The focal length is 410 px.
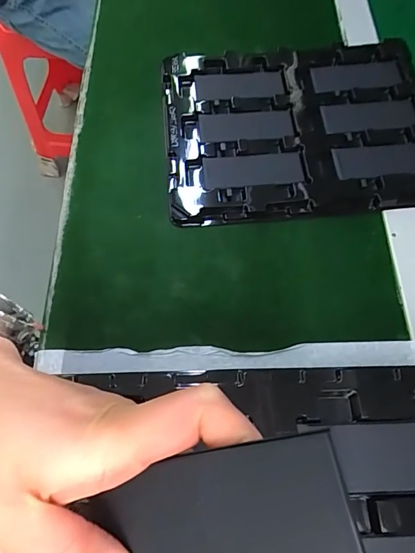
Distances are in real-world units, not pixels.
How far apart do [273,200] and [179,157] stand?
0.101 meters

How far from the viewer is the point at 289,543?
0.124 m

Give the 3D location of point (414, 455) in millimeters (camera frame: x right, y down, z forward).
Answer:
(120, 104, 238)

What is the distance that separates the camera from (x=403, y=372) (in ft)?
0.856

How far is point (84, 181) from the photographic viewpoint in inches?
15.67

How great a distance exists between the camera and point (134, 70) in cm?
44.7

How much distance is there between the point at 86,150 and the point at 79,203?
65 millimetres

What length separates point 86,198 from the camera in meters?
0.388

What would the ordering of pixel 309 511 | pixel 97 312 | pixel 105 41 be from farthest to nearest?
pixel 105 41, pixel 97 312, pixel 309 511

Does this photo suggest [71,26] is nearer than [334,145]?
No

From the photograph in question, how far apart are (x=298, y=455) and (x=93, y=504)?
7.5 centimetres

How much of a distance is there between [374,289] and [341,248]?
0.046 meters

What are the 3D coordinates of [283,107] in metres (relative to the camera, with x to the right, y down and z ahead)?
(0.080, -0.176, 0.428)

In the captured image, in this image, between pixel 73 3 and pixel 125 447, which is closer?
pixel 125 447

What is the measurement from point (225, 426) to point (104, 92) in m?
0.413

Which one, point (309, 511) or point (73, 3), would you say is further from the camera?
point (73, 3)

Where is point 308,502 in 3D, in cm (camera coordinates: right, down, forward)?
(3.0, 6.8, 12.3)

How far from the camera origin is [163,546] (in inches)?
5.49

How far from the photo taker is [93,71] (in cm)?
46.8

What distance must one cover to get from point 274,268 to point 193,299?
0.077m

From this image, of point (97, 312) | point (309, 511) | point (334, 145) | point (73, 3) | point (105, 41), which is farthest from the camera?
point (73, 3)

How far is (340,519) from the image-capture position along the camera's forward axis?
4.67 inches

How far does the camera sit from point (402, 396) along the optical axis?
0.820 ft
